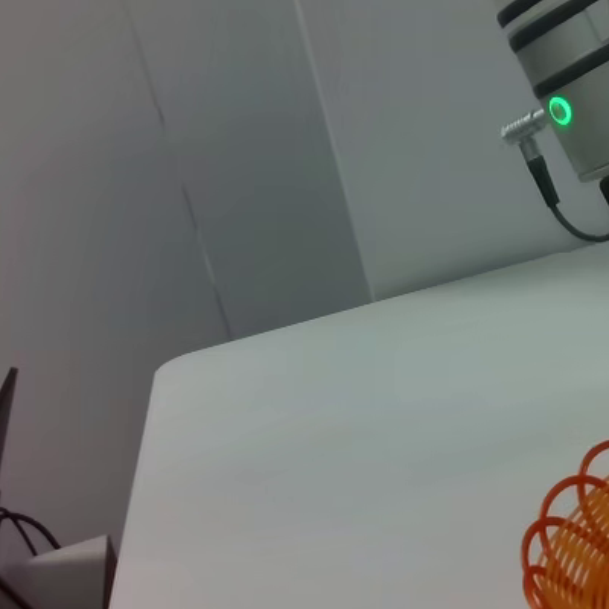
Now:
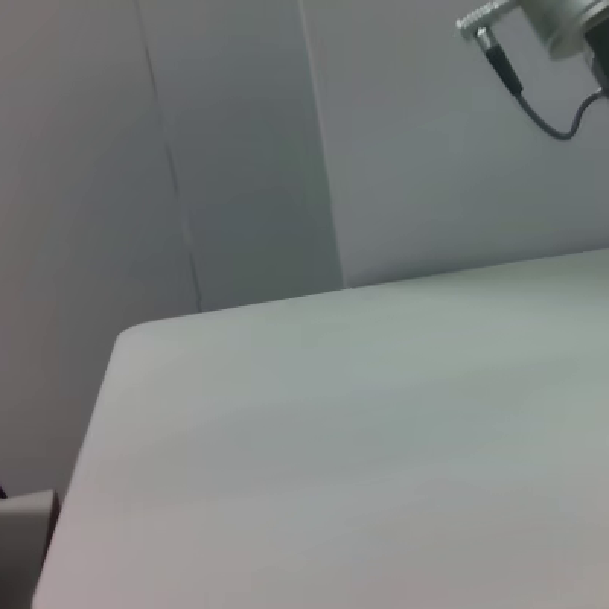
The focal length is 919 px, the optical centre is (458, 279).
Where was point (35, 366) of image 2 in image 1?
[74, 414]
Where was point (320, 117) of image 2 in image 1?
[329, 135]
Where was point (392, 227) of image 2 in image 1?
[411, 235]
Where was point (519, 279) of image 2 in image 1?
[544, 272]
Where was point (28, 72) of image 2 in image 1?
[37, 125]
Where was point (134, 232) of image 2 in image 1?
[157, 271]
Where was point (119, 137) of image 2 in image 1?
[132, 179]
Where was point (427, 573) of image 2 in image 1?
[490, 568]
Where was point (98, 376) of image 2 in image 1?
[136, 418]
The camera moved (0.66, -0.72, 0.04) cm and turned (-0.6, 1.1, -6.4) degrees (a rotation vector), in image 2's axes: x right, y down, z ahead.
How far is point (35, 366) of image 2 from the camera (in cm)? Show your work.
In image 1: (74, 414)
Lens distortion: small
With the camera's turn undone = (74, 414) rotated by (0.6, -1.1, 6.4) degrees = (41, 360)
Parallax in x = 41 − 35 = 6 px, too small to triangulate
Estimated depth ≈ 120.4 cm
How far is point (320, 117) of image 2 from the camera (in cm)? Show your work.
In image 1: (329, 135)
Lens distortion: small
With the camera's turn undone = (329, 135) rotated by (0.6, -1.1, 6.4) degrees = (328, 110)
Parallax in x = 328 − 320 = 8 px, too small to triangulate
Estimated depth ≈ 80.1 cm
